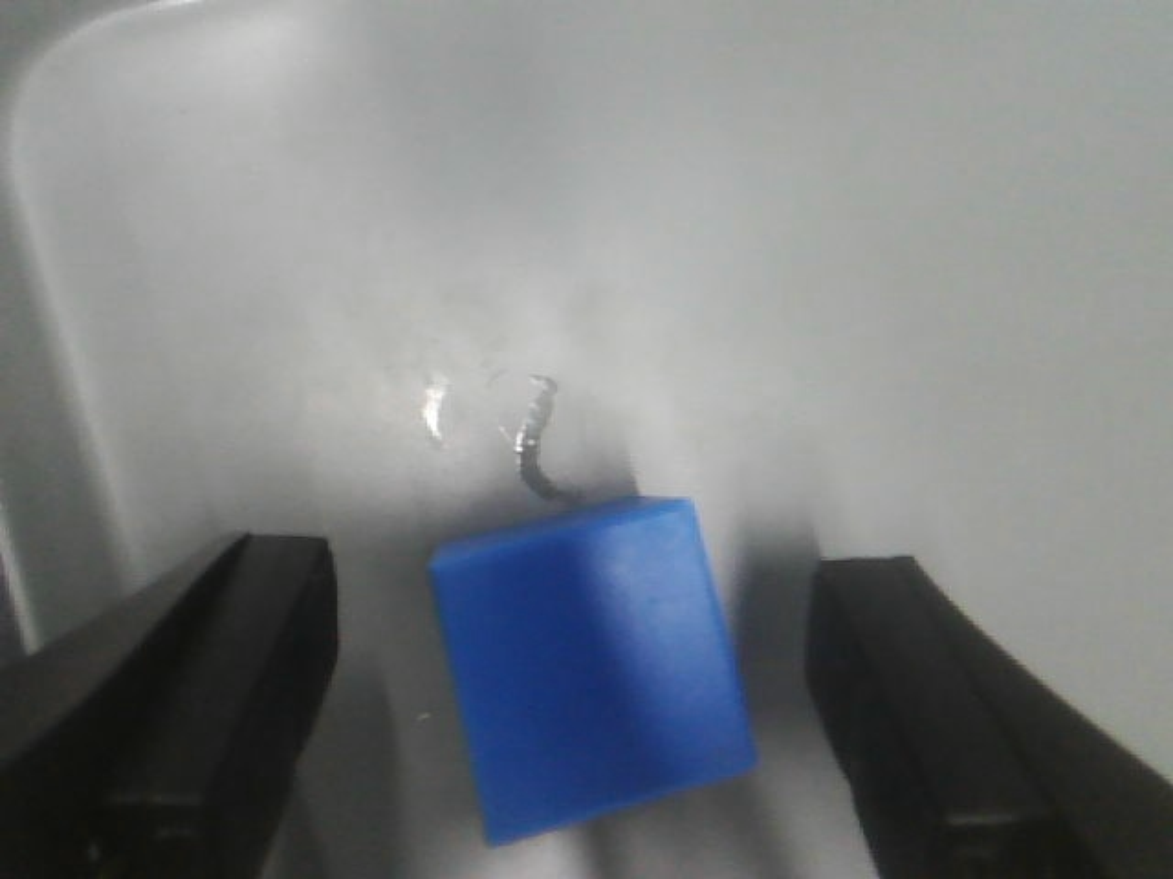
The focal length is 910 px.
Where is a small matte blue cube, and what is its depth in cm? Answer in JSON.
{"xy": [583, 627], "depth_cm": 11.5}
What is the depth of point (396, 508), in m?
0.149
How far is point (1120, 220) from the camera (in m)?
0.172
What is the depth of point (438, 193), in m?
0.155
